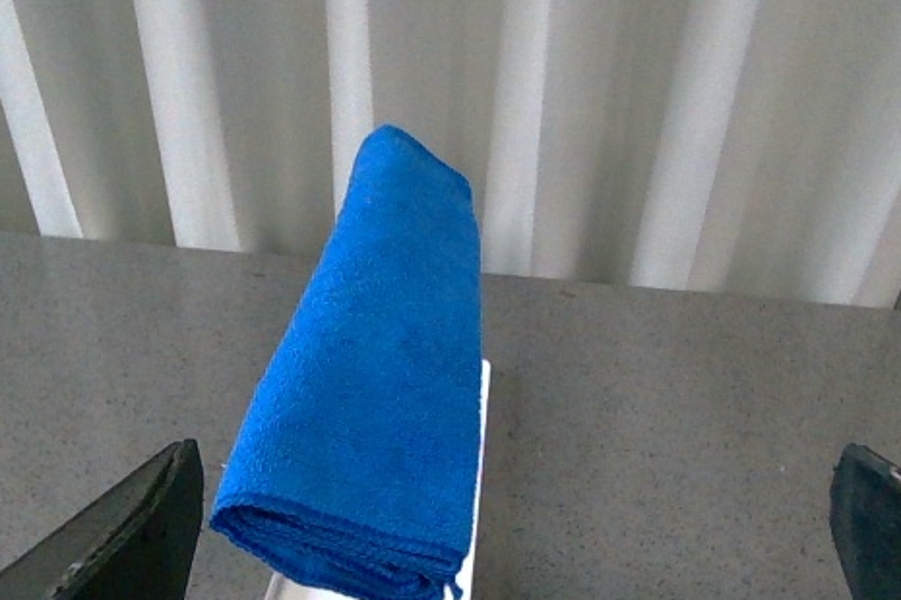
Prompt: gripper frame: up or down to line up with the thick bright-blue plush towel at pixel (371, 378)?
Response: down

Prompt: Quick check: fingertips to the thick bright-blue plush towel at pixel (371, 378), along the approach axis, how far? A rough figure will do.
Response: ~20 centimetres

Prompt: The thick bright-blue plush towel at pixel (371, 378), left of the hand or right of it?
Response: left

